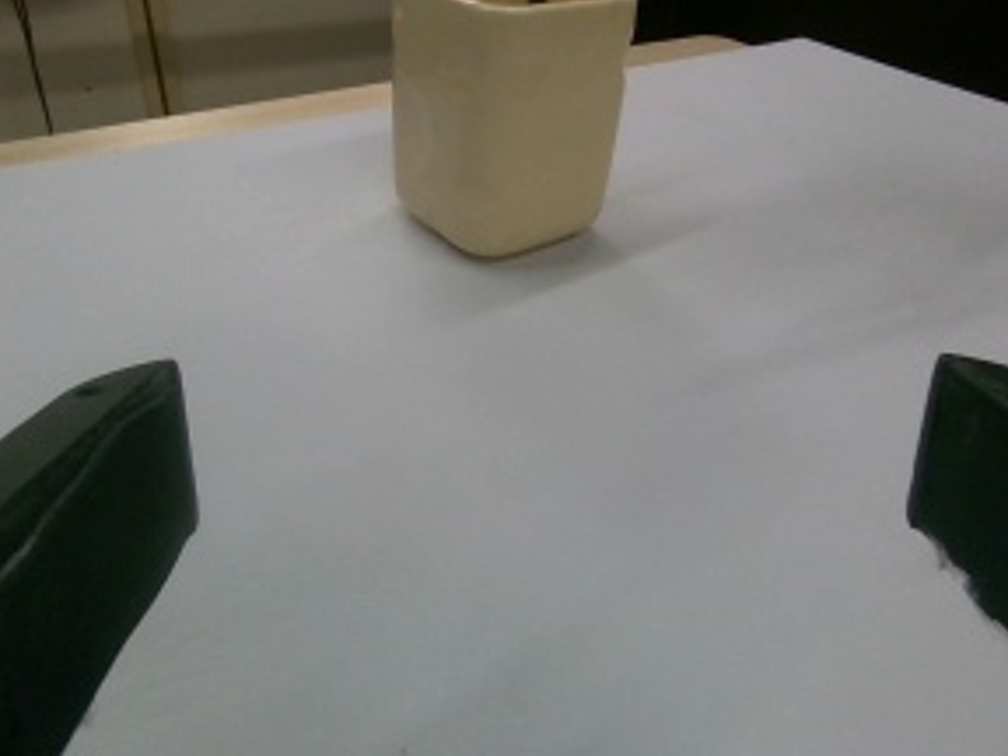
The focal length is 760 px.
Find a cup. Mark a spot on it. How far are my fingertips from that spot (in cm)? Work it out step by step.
Where the fingertips would meet: pixel (542, 386), depth: about 11.4 cm
Cup: pixel (509, 64), depth: about 28.4 cm
Ahead = object depth - fingertip depth = 28.4 - 11.4 = 17.0 cm
Right of the fingertips: about 0.2 cm
Down from the fingertips: about -10.9 cm
Total distance = sqrt(ahead^2 + right^2 + down^2) = sqrt(17.0^2 + 0.2^2 + (-10.9)^2) = 20.2 cm
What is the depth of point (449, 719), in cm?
17.7
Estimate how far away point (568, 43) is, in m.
0.293
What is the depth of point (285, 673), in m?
0.183
